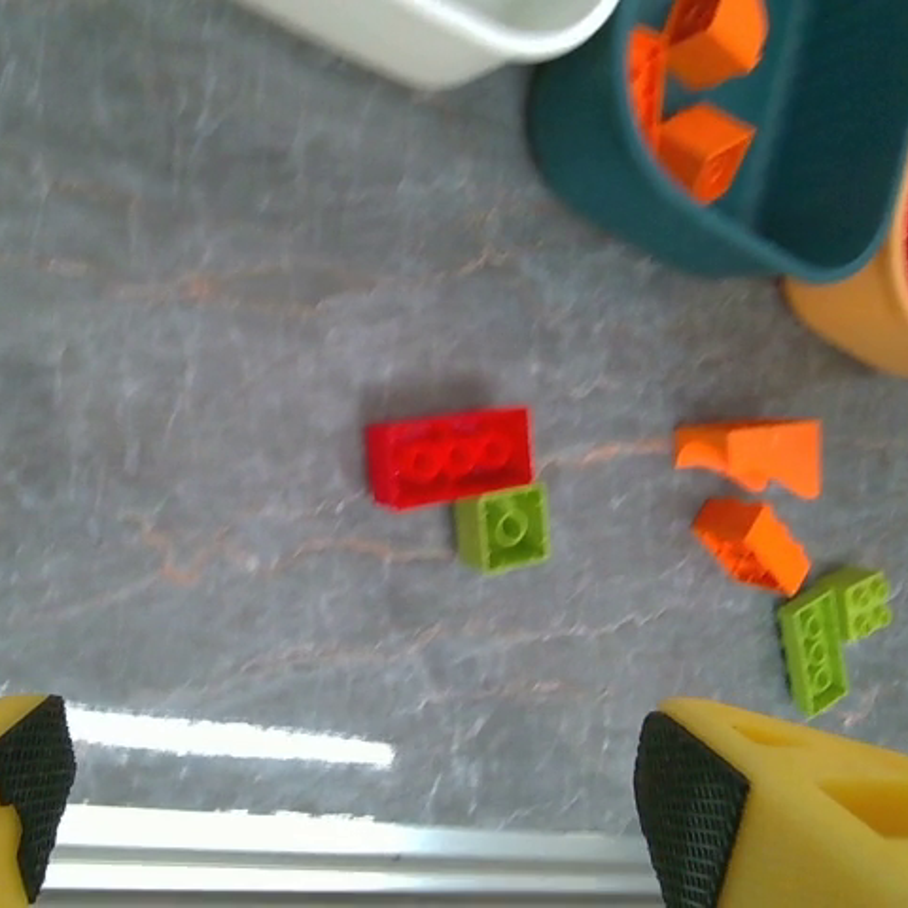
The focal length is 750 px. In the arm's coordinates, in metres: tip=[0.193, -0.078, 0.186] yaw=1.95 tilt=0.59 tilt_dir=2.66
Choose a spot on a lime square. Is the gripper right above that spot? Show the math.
Lime square: at (504, 528)
Spot straight below the gripper: (121, 523)
Error right in the image ≈ 0.147 m
Error up in the image ≈ -0.014 m
Image right, in the arm's axes = (cos(yaw), sin(yaw)) = (cos(1.95), sin(1.95)) = (-0.370, 0.929)
Image up, in the arm's axes = (-sin(yaw), cos(yaw)) = (-0.929, -0.370)
Move = error right × image right + error up × image up = 0.147 × (-0.370, 0.929) + (-0.014) × (-0.929, -0.370) = (-0.041, 0.142) m
Goal = tip + move = (0.193, -0.078) + (-0.041, 0.142) = (0.152, 0.064) m
Distance to move = √((-0.041)² + 0.142²) = 0.148 m
Lined up (within 0.02 m)? 0.148 ≥ 0.02, so no
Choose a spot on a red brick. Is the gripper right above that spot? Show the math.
Red brick: at (449, 456)
Spot straight below the gripper: (121, 523)
Error right in the image ≈ 0.119 m
Error up in the image ≈ 0.018 m
Image right, in the arm's axes = (cos(yaw), sin(yaw)) = (cos(1.95), sin(1.95)) = (-0.370, 0.929)
Image up, in the arm's axes = (-sin(yaw), cos(yaw)) = (-0.929, -0.370)
Move = error right × image right + error up × image up = 0.119 × (-0.370, 0.929) + 0.018 × (-0.929, -0.370) = (-0.061, 0.104) m
Goal = tip + move = (0.193, -0.078) + (-0.061, 0.104) = (0.132, 0.026) m
Distance to move = √((-0.061)² + 0.104²) = 0.121 m
Lined up (within 0.02 m)? 0.121 ≥ 0.02, so no
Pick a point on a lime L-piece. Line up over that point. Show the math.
Lime L-piece: at (831, 634)
Spot straight below the gripper: (121, 523)
Error right in the image ≈ 0.369 m
Error up in the image ≈ -0.094 m
Image right, in the arm's axes = (cos(yaw), sin(yaw)) = (cos(1.95), sin(1.95)) = (-0.370, 0.929)
Image up, in the arm's axes = (-sin(yaw), cos(yaw)) = (-0.929, -0.370)
Move = error right × image right + error up × image up = 0.369 × (-0.370, 0.929) + (-0.094) × (-0.929, -0.370) = (-0.049, 0.378) m
Goal = tip + move = (0.193, -0.078) + (-0.049, 0.378) = (0.144, 0.300) m
Distance to move = √((-0.049)² + 0.378²) = 0.381 m
Lined up to begin with (within 0.02 m)? 0.381 ≥ 0.02, so no
